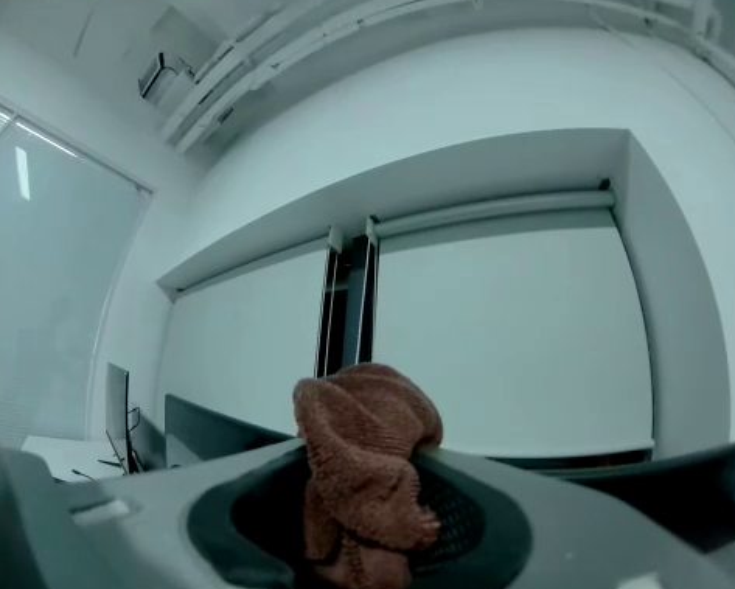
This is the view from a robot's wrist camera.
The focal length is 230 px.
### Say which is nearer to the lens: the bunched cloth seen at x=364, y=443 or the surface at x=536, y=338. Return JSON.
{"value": "bunched cloth seen at x=364, y=443"}

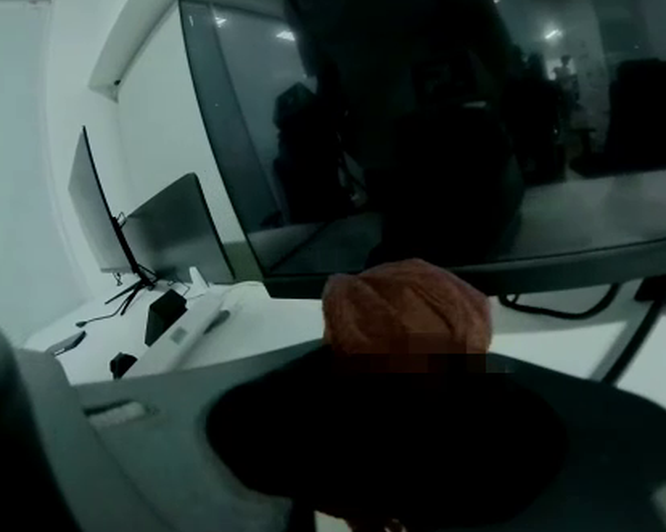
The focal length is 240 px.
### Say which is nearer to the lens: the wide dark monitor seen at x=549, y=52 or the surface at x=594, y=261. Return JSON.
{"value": "wide dark monitor seen at x=549, y=52"}

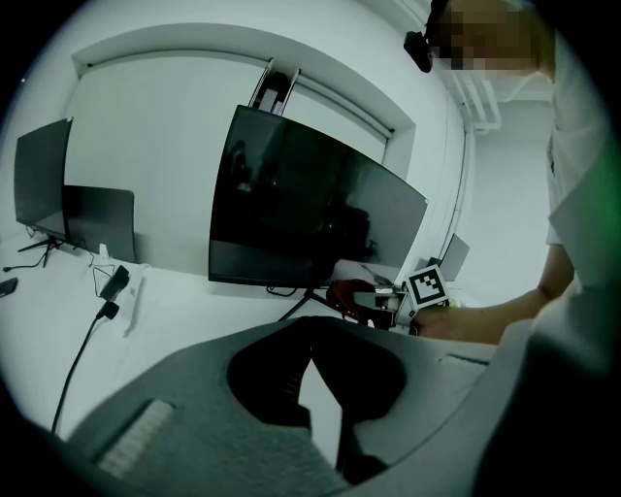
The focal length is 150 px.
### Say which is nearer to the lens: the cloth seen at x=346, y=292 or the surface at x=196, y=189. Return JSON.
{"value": "cloth seen at x=346, y=292"}

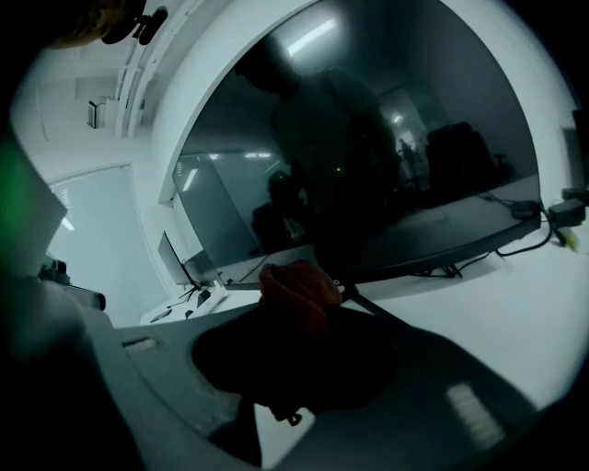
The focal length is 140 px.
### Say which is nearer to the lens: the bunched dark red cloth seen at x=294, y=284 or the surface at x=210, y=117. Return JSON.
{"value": "bunched dark red cloth seen at x=294, y=284"}

